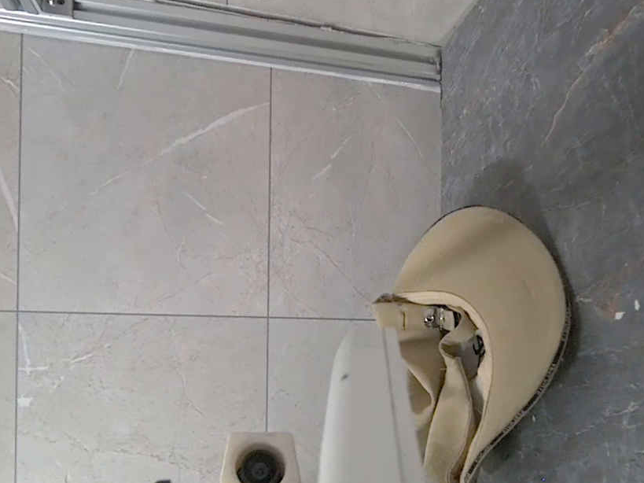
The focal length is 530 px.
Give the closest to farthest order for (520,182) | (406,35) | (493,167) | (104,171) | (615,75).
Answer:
(615,75)
(520,182)
(493,167)
(104,171)
(406,35)

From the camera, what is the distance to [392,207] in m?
0.647

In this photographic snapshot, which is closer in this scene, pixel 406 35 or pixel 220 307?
pixel 220 307

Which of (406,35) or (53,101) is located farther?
(406,35)

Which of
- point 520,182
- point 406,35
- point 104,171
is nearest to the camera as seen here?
point 520,182

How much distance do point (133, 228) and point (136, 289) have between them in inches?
2.41

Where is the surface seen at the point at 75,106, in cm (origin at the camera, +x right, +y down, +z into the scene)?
(-25.3, -12.4, 60.0)

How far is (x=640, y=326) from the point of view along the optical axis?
0.885 feet

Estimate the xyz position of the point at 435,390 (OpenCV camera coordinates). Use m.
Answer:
(0.098, 0.123, 0.441)

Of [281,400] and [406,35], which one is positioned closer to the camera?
[281,400]

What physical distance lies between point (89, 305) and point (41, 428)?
0.126m

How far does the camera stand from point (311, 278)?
24.24 inches

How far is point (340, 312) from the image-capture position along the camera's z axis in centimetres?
61.5

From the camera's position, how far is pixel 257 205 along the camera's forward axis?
0.618m

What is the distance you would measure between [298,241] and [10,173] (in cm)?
29.5

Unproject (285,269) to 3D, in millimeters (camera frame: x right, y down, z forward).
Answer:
(-40, 34, 612)

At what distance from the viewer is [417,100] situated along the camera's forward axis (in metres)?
0.674

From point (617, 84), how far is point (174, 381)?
479 mm

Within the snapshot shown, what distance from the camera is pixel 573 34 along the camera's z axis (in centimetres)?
35.9

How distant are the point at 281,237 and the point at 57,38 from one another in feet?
0.962

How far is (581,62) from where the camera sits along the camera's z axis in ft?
1.135

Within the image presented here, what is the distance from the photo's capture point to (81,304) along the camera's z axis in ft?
1.866

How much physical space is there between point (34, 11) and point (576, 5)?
0.498 meters
